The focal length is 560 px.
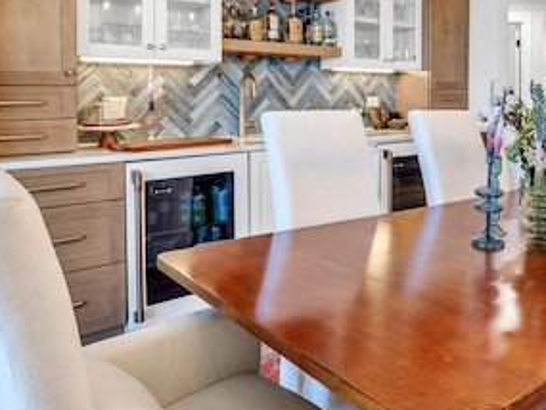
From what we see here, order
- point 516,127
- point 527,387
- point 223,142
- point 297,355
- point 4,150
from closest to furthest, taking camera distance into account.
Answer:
1. point 527,387
2. point 297,355
3. point 516,127
4. point 4,150
5. point 223,142

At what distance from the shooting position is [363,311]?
46.7 inches

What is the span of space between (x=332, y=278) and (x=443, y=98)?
3062mm

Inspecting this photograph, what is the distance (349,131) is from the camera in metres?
2.25

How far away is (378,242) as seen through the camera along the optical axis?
1.70 metres

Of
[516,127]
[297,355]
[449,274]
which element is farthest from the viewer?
[516,127]

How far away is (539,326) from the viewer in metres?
1.05

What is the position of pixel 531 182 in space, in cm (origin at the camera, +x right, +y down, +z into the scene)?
(81, -6, 167)

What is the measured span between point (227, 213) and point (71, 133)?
848 millimetres

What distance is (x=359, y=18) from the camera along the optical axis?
3.77 m

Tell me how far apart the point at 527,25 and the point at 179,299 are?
5571 millimetres

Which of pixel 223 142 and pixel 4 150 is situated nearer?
pixel 4 150

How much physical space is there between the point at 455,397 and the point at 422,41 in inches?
140

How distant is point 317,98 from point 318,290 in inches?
112

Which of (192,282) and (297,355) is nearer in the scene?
(297,355)

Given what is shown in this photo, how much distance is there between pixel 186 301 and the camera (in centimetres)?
312

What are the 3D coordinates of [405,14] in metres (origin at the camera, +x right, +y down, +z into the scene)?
(0.97, -1.42, 3.95)

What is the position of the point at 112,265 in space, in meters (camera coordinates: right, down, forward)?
(-0.69, 0.25, 2.85)

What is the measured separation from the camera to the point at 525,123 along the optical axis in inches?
66.1

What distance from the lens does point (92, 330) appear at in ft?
9.40

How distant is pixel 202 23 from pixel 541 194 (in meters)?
2.27

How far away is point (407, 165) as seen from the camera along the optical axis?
376cm
